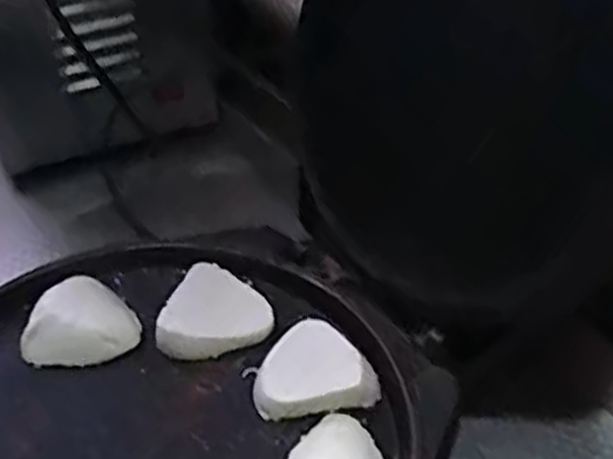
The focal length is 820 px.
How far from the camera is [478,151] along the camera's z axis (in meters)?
0.606

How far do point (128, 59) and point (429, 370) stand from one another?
45.2 cm

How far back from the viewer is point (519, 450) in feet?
2.023

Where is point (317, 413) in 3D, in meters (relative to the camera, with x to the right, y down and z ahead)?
(0.007, 0.130, 0.579)

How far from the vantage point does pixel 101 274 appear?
655 mm

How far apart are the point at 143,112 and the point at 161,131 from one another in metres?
0.027

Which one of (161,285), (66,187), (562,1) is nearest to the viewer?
(562,1)

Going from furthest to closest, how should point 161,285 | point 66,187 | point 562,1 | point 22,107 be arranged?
point 22,107 > point 66,187 > point 161,285 > point 562,1

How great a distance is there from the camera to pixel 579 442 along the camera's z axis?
0.626 metres

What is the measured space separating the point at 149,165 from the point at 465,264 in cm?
36.9

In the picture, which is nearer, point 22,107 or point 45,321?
point 45,321

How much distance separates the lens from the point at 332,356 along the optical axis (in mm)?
589

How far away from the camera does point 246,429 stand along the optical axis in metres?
0.573

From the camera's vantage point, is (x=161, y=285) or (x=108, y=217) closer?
(x=161, y=285)

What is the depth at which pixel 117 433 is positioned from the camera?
57.2cm

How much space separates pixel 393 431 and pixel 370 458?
0.090 ft

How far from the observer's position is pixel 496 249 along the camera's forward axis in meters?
0.610

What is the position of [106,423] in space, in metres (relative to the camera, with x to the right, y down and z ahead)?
(-0.142, 0.138, 0.580)

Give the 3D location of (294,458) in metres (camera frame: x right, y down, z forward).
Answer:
(-0.008, 0.154, 0.553)

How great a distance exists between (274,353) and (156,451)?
10.9cm

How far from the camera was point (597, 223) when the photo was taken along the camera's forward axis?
0.584 metres

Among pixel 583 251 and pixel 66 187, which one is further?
pixel 66 187

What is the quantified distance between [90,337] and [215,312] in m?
0.095
